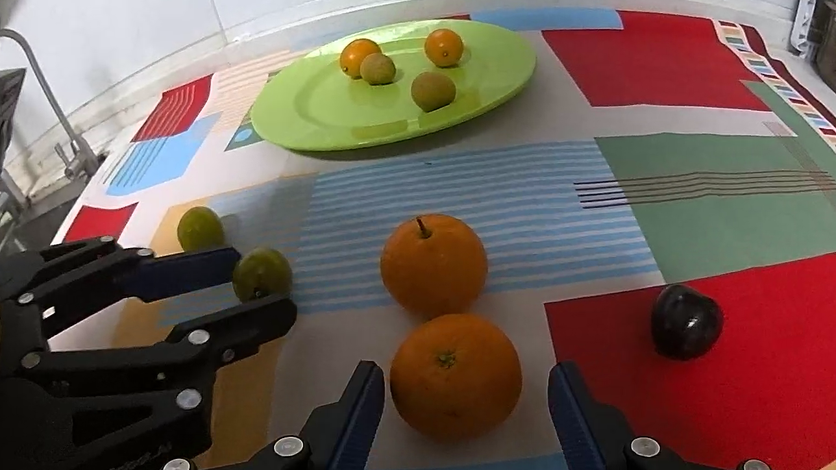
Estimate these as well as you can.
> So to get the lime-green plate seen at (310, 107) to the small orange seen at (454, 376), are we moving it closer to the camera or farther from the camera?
closer
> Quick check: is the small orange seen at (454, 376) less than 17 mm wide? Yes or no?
no
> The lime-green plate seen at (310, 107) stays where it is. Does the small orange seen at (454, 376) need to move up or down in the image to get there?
up
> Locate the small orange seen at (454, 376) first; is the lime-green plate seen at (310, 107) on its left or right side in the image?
left
